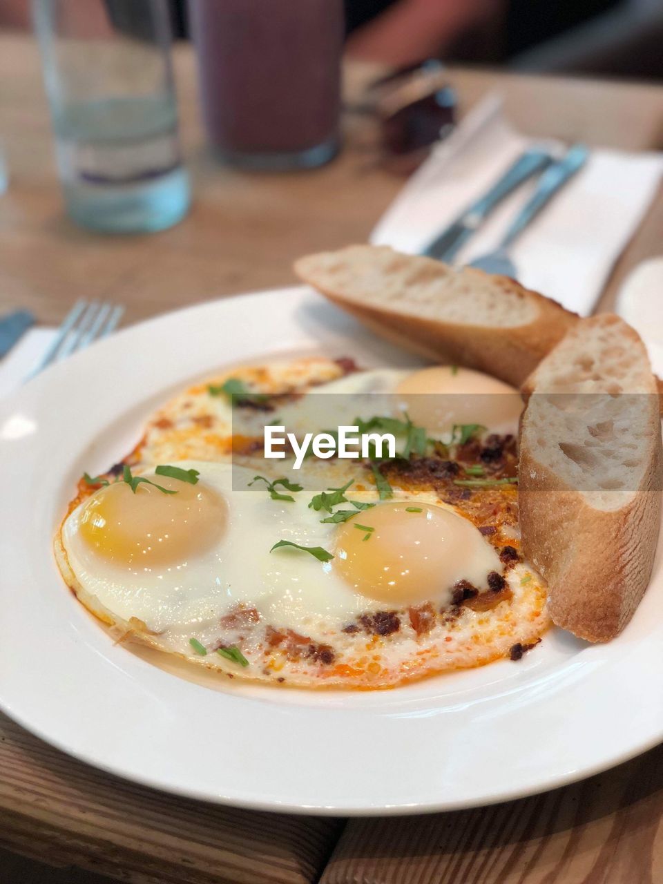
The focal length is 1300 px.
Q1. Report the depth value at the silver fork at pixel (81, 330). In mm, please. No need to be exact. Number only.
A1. 566

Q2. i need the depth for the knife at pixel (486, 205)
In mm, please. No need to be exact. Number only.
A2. 663

